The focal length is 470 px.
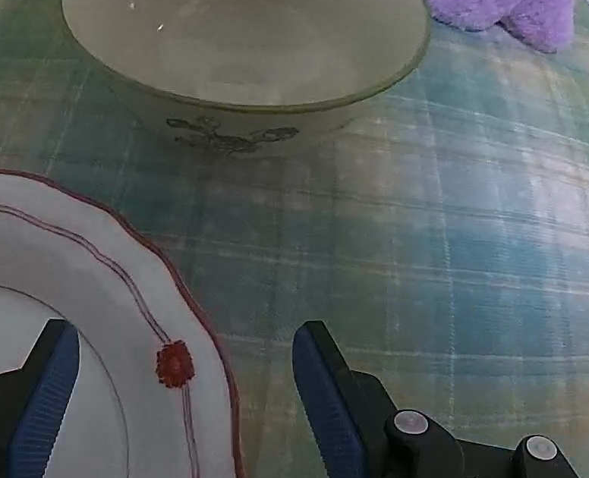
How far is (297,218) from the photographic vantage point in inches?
6.99

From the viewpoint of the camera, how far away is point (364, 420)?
0.08m

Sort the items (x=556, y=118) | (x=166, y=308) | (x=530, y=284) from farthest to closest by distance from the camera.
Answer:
(x=556, y=118) > (x=530, y=284) > (x=166, y=308)

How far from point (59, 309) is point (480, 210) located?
0.17 m

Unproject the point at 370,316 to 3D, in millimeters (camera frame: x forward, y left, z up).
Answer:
(166, -28, -27)

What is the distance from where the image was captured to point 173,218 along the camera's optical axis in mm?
168

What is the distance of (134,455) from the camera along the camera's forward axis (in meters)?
0.12

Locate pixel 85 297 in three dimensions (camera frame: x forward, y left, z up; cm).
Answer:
(12.9, 6.1, -1.8)

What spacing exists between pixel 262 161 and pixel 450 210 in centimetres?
8.2

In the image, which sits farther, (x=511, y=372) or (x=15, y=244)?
(x=511, y=372)

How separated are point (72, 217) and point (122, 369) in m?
0.05

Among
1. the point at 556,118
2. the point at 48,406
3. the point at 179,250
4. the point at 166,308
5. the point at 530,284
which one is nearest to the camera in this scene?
the point at 48,406

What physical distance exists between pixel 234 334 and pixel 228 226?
41 millimetres

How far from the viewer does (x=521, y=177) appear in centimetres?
20.8

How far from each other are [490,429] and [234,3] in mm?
196

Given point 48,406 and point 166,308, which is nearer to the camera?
point 48,406

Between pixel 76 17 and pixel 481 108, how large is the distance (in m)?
0.19

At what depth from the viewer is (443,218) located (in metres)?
0.19

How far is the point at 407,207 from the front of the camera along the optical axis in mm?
189

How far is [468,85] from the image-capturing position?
0.755 feet

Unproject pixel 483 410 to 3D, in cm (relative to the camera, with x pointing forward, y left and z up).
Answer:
(15.7, -7.3, -6.3)

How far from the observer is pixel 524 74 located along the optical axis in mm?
246

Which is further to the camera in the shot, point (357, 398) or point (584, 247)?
point (584, 247)
